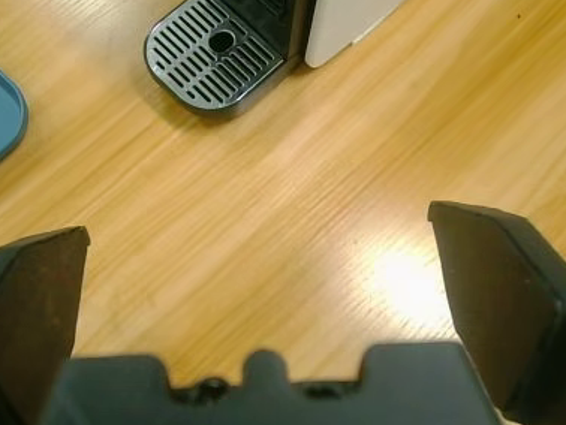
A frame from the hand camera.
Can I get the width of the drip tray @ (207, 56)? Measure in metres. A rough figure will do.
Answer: About 0.08m
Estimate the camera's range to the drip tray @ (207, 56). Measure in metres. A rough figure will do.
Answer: About 0.31m
